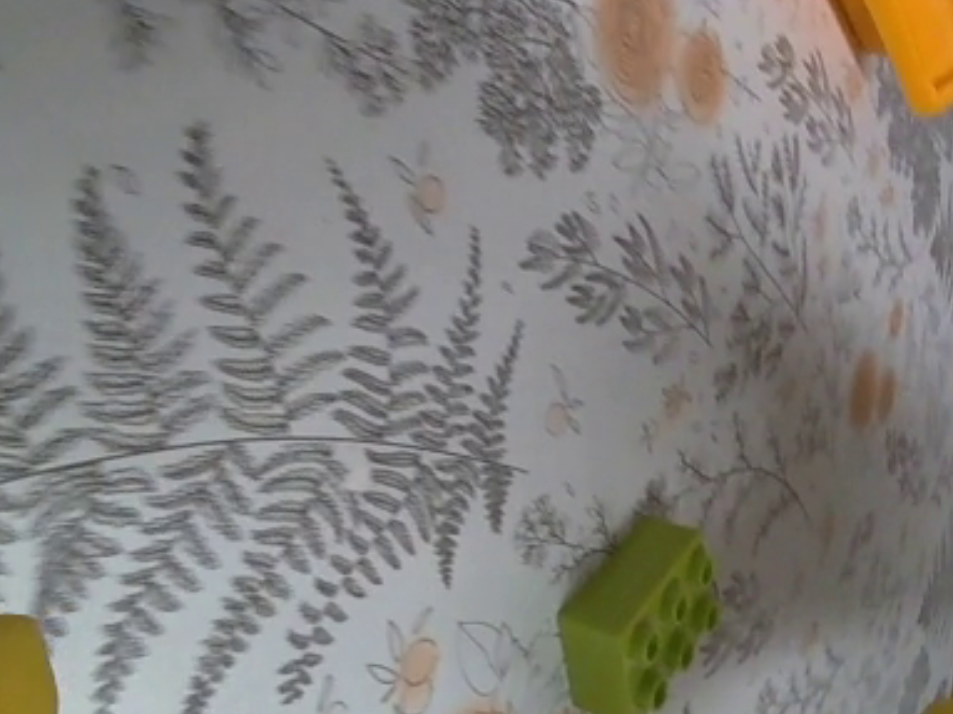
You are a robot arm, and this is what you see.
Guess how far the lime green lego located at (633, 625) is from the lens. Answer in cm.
It's roughly 24.5 cm from the lens.
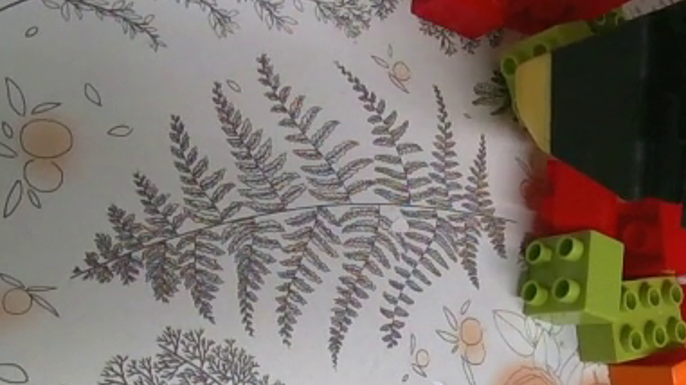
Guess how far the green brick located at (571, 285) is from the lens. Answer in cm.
It's roughly 25.6 cm from the lens.
